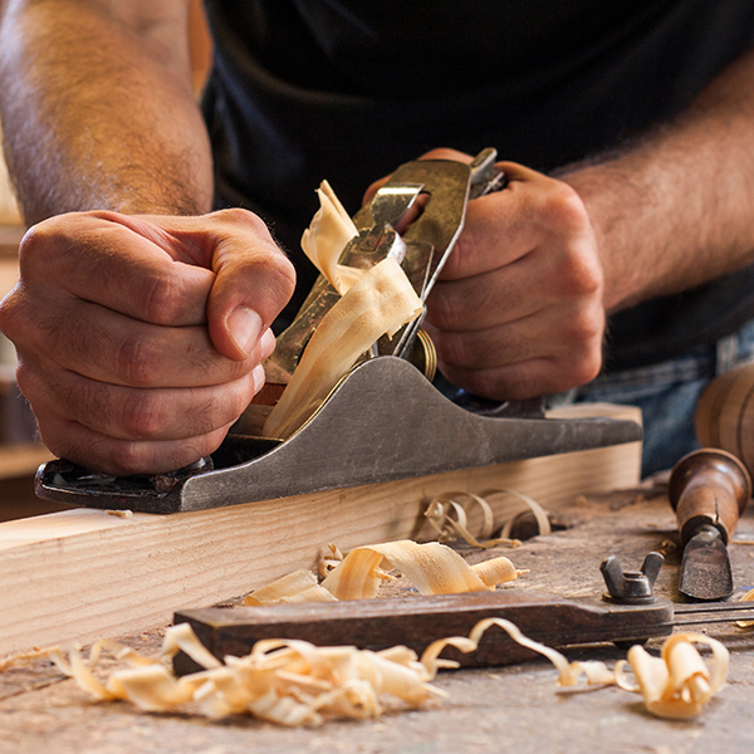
Q1. Where along the depth axis is the dark wooden tool at pixel x=430, y=623, counting from the camera? (in inches) Just the number.
A1. 15.6

Q2. For this image, determine the depth of the chisel. (in inches) Just the number.
A2. 20.6

Q3. Guess how far the wood shaving at pixel x=375, y=571 is from the lens. (in inches) Just the number.
A3. 18.2

Q4. Say the depth of the hand plane. (in inches) Just the number.
A4. 20.7

Q5. Estimate the camera's range to the surface at x=463, y=274. (in inches) Just the number.
A5. 24.5

Q6. Between the chisel at pixel x=708, y=518 and the dark wooden tool at pixel x=430, y=623, what's the distance? (in inches) Just the number.
A6. 6.9

